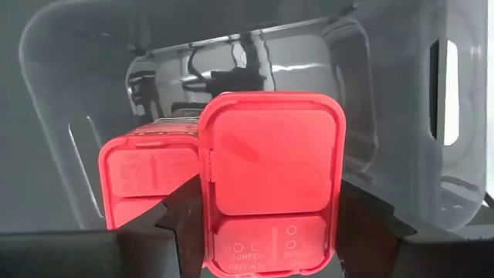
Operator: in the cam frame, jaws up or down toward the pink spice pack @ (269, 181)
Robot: up
